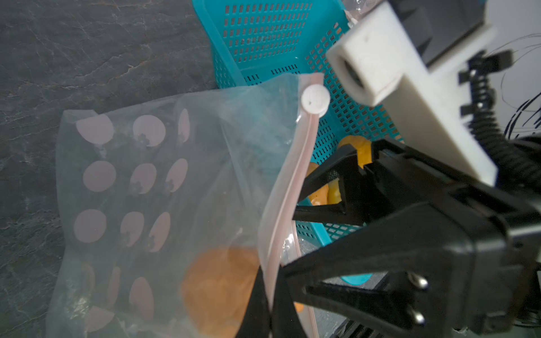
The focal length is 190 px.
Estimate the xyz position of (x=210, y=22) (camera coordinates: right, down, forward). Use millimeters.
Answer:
(-60, -143, 194)

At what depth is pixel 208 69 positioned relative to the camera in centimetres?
30.1

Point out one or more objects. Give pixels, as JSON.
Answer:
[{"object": "clear zipper bag", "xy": [164, 180]}, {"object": "white slider", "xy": [316, 100]}]

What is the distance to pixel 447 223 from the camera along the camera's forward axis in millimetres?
70

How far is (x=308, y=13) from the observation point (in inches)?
12.37

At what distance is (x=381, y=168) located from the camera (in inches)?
4.55

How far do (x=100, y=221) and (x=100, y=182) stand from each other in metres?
0.040

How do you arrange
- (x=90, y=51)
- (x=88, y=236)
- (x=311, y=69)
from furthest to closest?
(x=311, y=69)
(x=90, y=51)
(x=88, y=236)

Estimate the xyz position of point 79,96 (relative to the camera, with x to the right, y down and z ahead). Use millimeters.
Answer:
(-222, -81, 221)

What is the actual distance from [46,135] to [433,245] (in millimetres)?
329

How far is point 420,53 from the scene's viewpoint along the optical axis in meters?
0.073

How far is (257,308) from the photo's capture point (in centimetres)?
6.6

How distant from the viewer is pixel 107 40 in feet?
0.817

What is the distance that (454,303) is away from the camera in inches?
2.78

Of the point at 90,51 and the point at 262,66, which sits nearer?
the point at 90,51

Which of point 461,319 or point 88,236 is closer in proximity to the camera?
point 461,319

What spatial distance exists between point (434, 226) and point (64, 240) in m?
0.292
